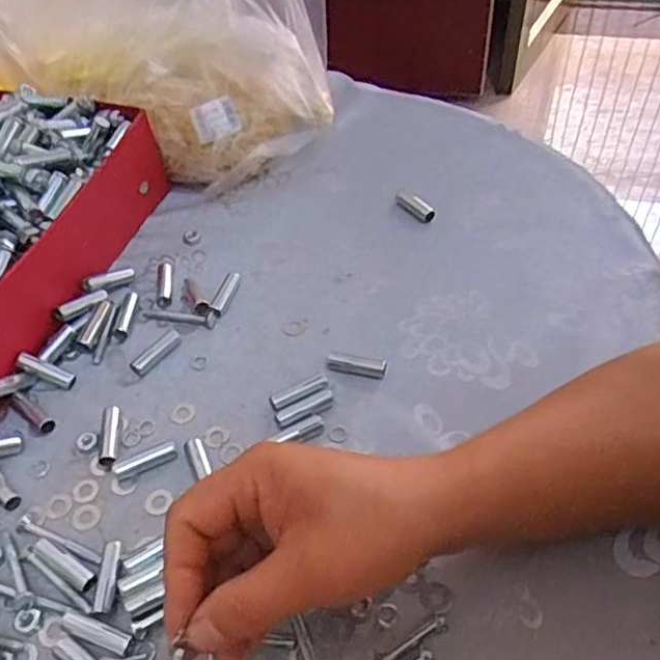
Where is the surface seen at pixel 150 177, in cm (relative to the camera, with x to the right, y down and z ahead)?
(-15.3, -12.9, 56.1)

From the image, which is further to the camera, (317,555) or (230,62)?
(230,62)

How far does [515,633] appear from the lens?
1.064 ft

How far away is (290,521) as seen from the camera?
0.875ft

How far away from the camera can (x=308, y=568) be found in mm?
255

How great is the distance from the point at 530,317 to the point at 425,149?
0.688 feet

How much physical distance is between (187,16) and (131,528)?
1.378 ft

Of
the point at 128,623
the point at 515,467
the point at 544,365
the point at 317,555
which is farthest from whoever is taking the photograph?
the point at 544,365

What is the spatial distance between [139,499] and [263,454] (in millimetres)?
143

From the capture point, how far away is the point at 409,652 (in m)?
0.32

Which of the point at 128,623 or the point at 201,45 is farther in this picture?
the point at 201,45

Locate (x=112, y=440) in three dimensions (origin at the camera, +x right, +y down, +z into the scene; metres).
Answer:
(-0.139, 0.071, 0.409)

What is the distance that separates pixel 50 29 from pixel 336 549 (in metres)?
0.53

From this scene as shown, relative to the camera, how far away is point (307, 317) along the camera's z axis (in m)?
0.48

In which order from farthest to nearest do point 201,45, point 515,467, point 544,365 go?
point 201,45, point 544,365, point 515,467

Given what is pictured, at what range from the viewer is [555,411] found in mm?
335

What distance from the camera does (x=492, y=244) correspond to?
0.53 metres

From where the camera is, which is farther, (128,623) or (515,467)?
(128,623)

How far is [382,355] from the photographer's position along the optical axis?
0.45 metres

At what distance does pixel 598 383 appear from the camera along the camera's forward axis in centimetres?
34.9

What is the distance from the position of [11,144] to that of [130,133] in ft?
0.29

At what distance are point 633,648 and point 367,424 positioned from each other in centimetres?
18.7

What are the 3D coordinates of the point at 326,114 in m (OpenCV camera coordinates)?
(-0.003, -0.192, 0.594)
